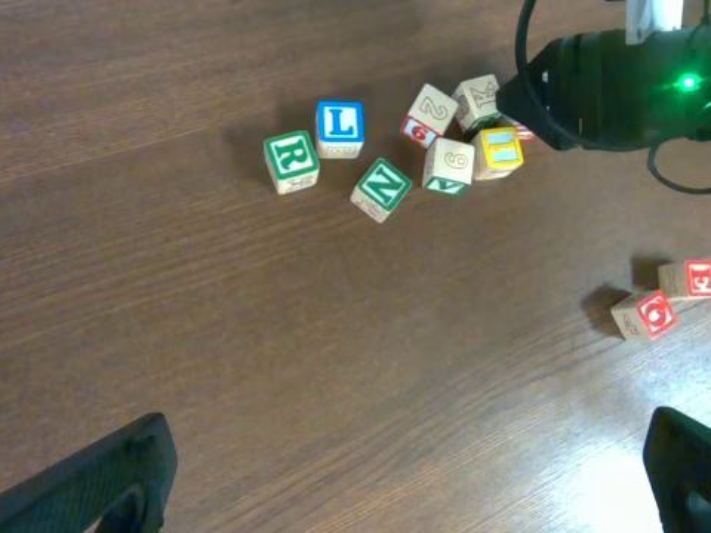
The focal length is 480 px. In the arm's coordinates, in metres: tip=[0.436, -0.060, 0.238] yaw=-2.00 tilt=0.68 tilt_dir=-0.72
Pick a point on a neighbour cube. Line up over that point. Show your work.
Neighbour cube: pixel (291, 157)
Spot straight below the gripper: (327, 382)
Gap right in the image ≈ -0.032 m
Gap up in the image ≈ 0.148 m
Image right, in the arm's axes = (cos(yaw), sin(yaw)) = (cos(-2.00), sin(-2.00)) = (-0.416, -0.909)
Image up, in the arm's axes = (-sin(yaw), cos(yaw)) = (0.909, -0.416)
Move = gap right × image right + gap up × image up = -0.032 × (-0.416, -0.909) + 0.148 × (0.909, -0.416) = (0.148, -0.032) m
Target = tip + move = (0.436, -0.060) + (0.148, -0.032) = (0.584, -0.092) m
Distance to move = √(0.148² + (-0.032)²) = 0.151 m
Lined up to begin with (within 0.02 m)? 0.151 ≥ 0.02, so no
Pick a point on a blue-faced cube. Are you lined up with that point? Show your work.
Blue-faced cube: pixel (341, 131)
Spot straight below the gripper: (327, 382)
Gap right in the image ≈ 0.000 m
Gap up in the image ≈ 0.170 m
Image right, in the arm's axes = (cos(yaw), sin(yaw)) = (cos(-2.00), sin(-2.00)) = (-0.416, -0.909)
Image up, in the arm's axes = (-sin(yaw), cos(yaw)) = (0.909, -0.416)
Move = gap right × image right + gap up × image up = 0.000 × (-0.416, -0.909) + 0.170 × (0.909, -0.416) = (0.155, -0.071) m
Target = tip + move = (0.436, -0.060) + (0.155, -0.071) = (0.591, -0.131) m
Distance to move = √(0.155² + (-0.071)²) = 0.170 m
Lined up (within 0.02 m)? 0.170 ≥ 0.02, so no
